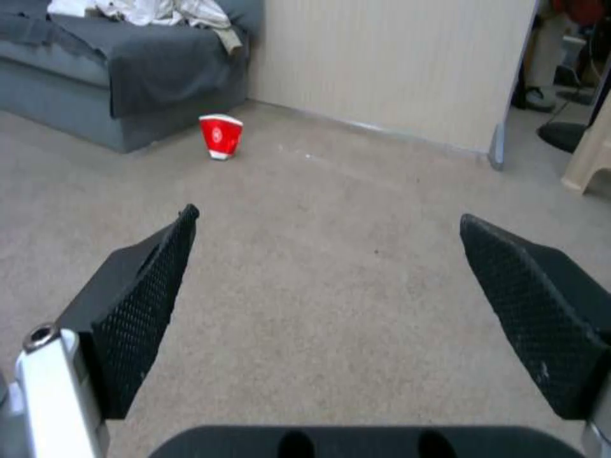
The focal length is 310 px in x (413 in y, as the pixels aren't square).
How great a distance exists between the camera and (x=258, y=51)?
4.911ft

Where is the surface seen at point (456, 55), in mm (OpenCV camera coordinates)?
(584, -513, 1194)

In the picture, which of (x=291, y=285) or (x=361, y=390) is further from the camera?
(x=291, y=285)

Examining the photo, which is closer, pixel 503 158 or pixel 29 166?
pixel 29 166

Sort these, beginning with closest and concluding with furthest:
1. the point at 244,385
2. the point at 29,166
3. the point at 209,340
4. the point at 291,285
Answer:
the point at 244,385 < the point at 209,340 < the point at 291,285 < the point at 29,166

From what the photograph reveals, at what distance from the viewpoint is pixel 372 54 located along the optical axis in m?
1.310

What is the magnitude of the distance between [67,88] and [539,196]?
1609 millimetres

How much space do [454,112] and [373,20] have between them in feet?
1.424

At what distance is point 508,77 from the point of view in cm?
115.8

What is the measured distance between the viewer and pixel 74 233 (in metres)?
0.719

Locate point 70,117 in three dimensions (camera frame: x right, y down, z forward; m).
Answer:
(-0.832, -0.303, 1.089)

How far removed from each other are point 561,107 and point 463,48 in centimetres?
138.8

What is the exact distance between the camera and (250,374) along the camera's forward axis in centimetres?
47.8

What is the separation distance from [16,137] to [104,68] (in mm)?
482

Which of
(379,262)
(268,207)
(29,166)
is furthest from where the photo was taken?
(29,166)

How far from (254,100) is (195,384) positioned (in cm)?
133.1

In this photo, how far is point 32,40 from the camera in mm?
995

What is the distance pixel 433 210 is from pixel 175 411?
2.515 feet

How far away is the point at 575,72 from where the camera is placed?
9.017 feet

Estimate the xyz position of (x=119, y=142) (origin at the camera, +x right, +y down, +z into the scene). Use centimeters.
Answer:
(-61.3, -22.2, 101.9)

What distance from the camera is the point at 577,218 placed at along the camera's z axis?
941mm

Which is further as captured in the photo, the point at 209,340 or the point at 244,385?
the point at 209,340

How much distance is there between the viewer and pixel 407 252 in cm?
73.8
